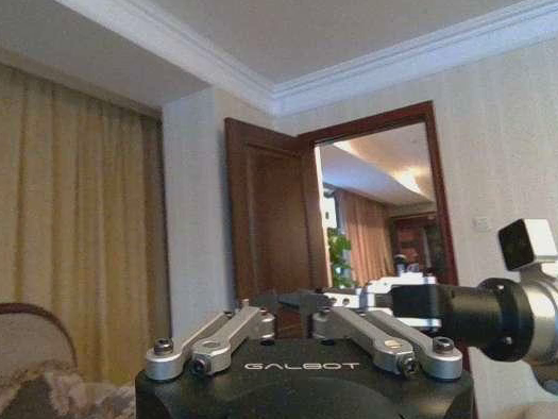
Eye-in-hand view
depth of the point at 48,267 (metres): 2.28
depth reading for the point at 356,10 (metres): 2.27
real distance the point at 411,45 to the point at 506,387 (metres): 2.03
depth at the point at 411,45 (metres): 2.63
